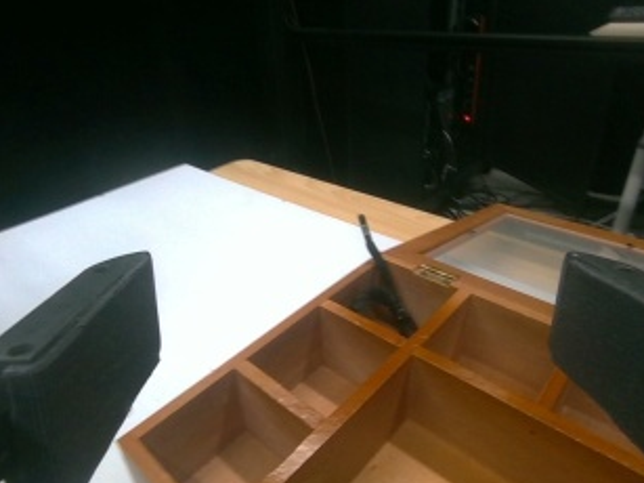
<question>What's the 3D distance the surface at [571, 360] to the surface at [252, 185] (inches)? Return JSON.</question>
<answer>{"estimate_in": 21.0}</answer>
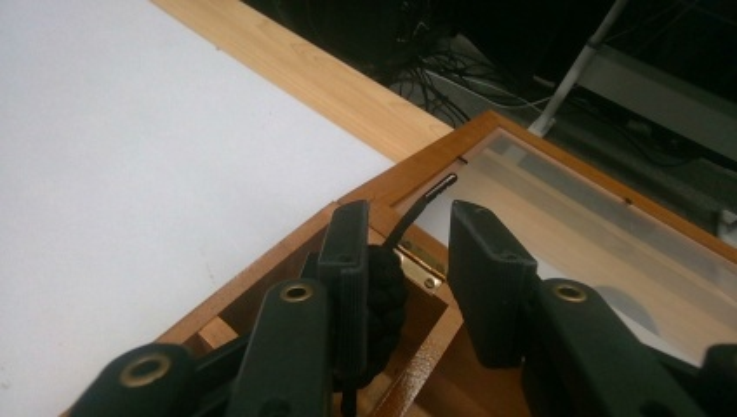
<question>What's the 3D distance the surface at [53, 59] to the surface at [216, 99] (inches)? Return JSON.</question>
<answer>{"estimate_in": 4.5}</answer>
